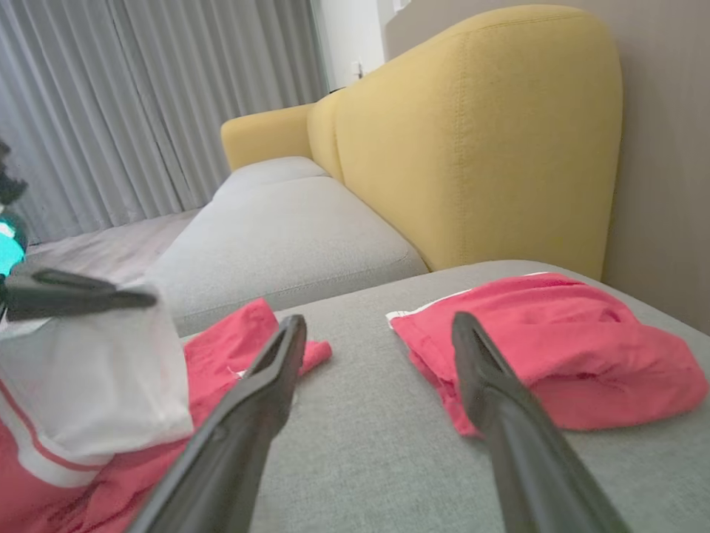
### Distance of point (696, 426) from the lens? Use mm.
Close to 195 mm.

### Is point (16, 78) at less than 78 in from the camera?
no

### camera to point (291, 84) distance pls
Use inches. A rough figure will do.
Depth: 129 in.

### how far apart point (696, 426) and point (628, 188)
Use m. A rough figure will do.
~0.51 m

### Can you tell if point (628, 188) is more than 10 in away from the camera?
yes

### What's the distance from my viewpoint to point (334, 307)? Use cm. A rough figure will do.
42 cm, roughly.

